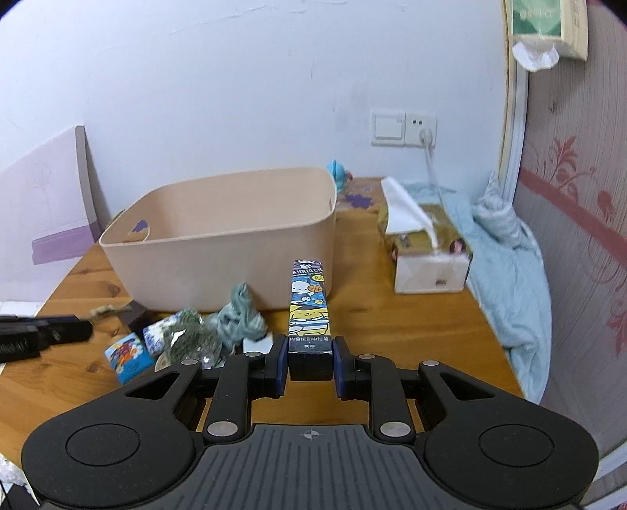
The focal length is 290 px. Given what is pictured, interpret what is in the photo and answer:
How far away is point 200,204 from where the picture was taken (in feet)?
1.495

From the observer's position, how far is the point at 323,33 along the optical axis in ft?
1.619

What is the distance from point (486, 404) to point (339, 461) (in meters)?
0.041

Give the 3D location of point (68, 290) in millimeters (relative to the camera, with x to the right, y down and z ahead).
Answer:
(-471, 26, 418)

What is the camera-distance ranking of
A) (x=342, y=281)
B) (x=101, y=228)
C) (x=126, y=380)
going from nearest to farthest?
(x=126, y=380), (x=342, y=281), (x=101, y=228)

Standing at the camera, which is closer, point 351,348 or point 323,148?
point 351,348

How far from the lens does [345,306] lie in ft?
1.151

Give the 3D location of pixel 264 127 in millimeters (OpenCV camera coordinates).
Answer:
(-116, -358, 635)

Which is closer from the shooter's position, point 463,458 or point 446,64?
point 463,458

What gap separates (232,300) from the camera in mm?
287

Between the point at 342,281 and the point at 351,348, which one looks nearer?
the point at 351,348

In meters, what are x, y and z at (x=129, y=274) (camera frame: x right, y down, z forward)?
(-0.220, -0.002, 0.304)

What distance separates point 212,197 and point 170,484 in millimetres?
466

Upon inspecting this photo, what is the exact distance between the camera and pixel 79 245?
2.195ft

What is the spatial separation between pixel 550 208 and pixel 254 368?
763 mm

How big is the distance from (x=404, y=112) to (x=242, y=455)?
75.0cm

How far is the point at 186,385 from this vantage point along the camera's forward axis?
0.243 ft

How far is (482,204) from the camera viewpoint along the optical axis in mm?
624

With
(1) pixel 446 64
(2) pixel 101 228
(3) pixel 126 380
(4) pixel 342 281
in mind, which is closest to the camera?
(3) pixel 126 380

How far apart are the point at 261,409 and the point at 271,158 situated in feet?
1.988

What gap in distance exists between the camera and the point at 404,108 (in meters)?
0.606

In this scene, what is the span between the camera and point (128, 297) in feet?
1.280

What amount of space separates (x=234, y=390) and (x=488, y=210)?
656 mm
